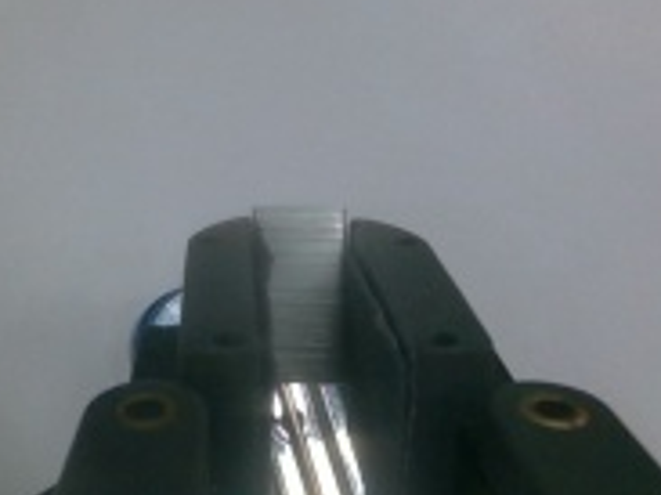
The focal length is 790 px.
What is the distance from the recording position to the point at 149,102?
22.1cm

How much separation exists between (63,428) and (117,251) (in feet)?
0.16

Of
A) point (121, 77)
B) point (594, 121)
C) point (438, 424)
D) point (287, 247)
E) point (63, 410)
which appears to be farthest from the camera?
point (594, 121)

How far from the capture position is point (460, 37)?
0.817 ft

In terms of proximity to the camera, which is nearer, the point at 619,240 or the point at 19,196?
the point at 19,196

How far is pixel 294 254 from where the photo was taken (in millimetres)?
94

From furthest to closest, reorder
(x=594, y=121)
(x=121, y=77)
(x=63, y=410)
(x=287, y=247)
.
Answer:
1. (x=594, y=121)
2. (x=121, y=77)
3. (x=63, y=410)
4. (x=287, y=247)

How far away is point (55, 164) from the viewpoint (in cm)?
20.9

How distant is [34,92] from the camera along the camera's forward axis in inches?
8.52

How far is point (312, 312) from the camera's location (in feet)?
0.31

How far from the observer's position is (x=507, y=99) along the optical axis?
0.24 m

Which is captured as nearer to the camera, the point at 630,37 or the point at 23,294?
the point at 23,294

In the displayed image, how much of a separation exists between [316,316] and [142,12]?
17.0 cm

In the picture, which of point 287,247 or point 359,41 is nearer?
point 287,247

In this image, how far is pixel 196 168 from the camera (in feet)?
0.71

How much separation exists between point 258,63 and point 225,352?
6.85 inches

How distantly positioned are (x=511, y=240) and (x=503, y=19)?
7.6 centimetres

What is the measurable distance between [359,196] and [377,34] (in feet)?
0.19

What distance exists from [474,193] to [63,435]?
0.13 meters

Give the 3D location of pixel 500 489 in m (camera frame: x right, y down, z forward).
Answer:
(0.013, 0.019, 0.065)

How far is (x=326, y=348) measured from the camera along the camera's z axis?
9.5cm

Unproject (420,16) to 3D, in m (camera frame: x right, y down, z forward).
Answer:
(0.027, -0.072, 0.250)

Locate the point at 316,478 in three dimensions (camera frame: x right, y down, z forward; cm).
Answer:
(-0.3, 4.4, 15.2)
